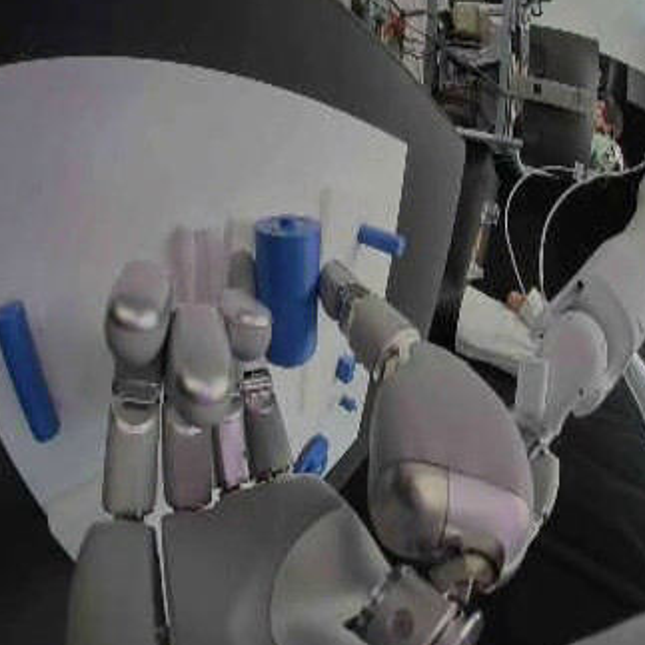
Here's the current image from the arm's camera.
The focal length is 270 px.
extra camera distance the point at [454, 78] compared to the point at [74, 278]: 40.0 inches
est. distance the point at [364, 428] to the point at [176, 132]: 18.5 inches
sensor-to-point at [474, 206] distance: 45.4 inches
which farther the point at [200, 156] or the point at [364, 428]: The point at [364, 428]
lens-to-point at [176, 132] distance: 3.8 inches
